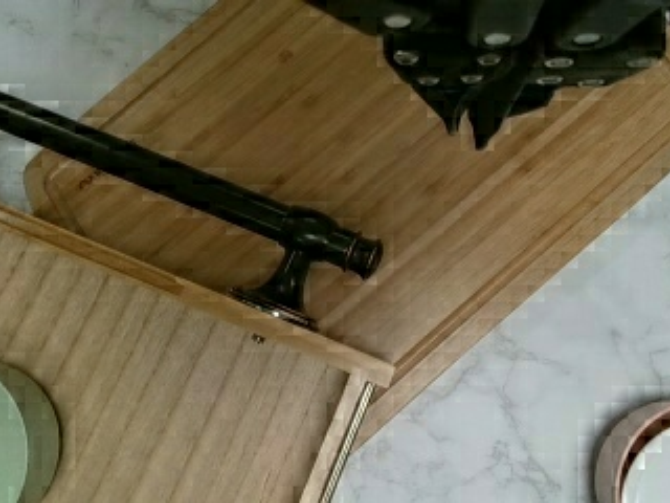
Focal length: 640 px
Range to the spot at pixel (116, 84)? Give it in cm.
Depth: 46.6 centimetres.
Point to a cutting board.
(394, 179)
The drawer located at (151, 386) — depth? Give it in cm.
Around 40.6 centimetres.
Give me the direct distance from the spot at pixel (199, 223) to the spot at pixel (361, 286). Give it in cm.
Around 11.6 centimetres.
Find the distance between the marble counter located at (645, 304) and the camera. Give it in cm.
43.3 centimetres or so.
